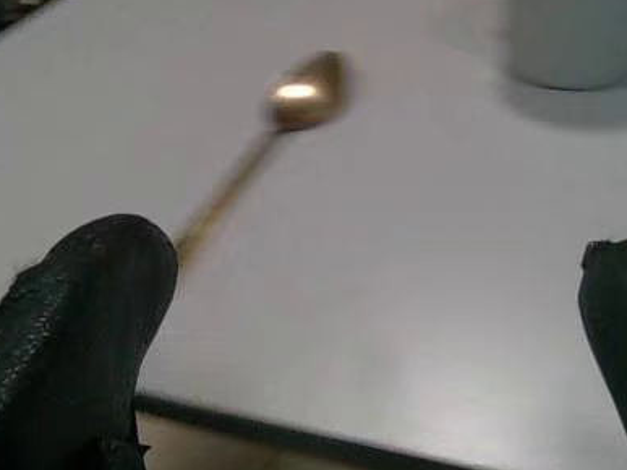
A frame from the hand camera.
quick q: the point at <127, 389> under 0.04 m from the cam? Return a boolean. false
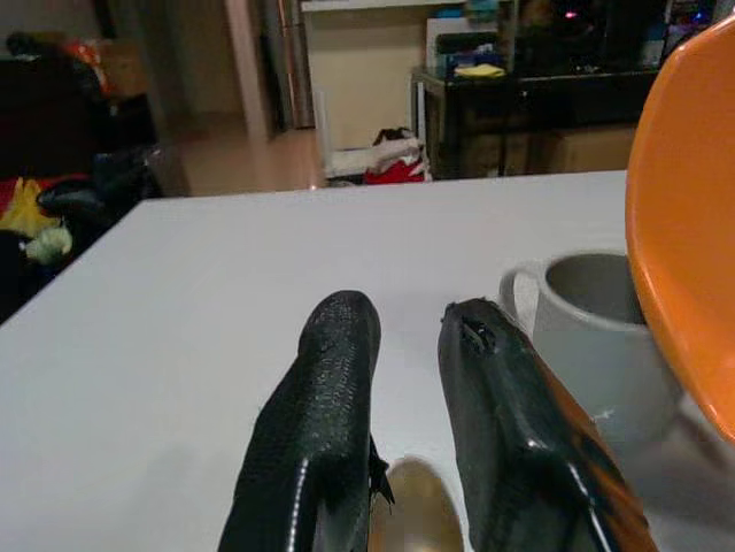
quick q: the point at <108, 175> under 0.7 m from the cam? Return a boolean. false
